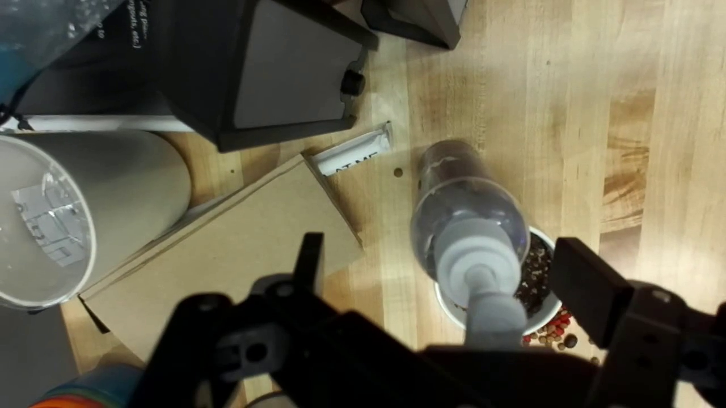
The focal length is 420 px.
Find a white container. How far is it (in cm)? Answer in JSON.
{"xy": [97, 185], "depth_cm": 22.8}
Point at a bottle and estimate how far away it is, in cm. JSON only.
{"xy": [469, 273], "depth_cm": 13.3}
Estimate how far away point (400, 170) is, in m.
0.309
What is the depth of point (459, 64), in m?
0.285
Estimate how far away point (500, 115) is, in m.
0.289
